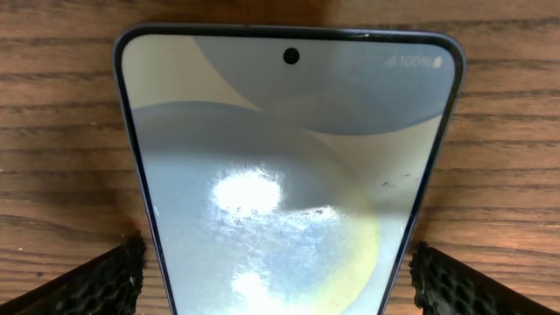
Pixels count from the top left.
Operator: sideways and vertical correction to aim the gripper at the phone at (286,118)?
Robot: right 0.2 cm / up 5.1 cm
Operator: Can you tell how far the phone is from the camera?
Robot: 6.8 cm
